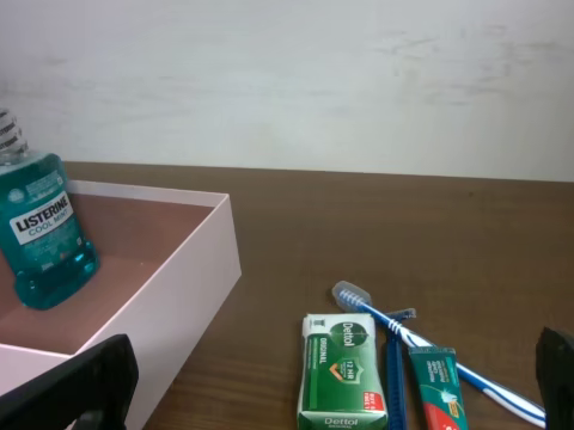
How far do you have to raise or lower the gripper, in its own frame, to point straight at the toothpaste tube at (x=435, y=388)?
It's 14 cm down.

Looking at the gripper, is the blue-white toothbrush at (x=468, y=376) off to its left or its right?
Right, that's it.

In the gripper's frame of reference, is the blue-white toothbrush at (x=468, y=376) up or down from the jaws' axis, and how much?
In the end effector's frame, the vertical correction needed to align with the blue-white toothbrush at (x=468, y=376) is 15 cm down.

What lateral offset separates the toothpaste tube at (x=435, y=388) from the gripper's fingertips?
That's 7 cm to the right.

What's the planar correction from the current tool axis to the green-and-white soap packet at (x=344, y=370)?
I'd say 1 cm to the right and 13 cm down.

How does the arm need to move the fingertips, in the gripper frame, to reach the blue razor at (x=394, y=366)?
Looks like 5 cm to the right, 14 cm down and 14 cm forward.

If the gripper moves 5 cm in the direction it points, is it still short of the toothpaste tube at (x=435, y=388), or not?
yep

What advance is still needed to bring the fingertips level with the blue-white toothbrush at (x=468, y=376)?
About 13 cm.

